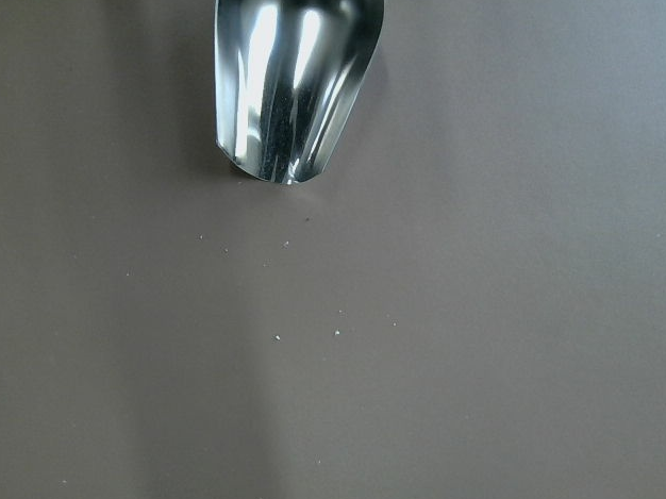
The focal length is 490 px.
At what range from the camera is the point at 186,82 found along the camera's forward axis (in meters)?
0.320

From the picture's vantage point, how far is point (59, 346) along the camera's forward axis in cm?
32.4

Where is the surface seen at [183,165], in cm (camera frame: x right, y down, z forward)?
(-9.8, -5.5, 32.1)

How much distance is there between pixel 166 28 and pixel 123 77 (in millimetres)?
42

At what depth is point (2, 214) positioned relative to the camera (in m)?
0.321

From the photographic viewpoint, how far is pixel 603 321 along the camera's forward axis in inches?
12.84

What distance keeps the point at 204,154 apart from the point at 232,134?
0.105 ft

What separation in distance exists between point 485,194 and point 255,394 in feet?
0.659

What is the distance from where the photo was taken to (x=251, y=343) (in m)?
0.325

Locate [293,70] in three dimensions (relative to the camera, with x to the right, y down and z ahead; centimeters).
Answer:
(-2.4, -10.9, 29.8)

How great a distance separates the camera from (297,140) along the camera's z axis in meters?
0.305

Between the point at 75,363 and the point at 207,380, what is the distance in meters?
0.088

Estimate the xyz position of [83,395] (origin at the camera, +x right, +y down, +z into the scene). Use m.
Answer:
(-0.165, 0.097, 0.325)

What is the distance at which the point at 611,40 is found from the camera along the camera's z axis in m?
0.321

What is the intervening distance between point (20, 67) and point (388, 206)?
257mm

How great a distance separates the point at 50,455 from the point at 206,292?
5.97 inches

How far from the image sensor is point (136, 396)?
12.81 inches

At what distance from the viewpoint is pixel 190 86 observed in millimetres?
320
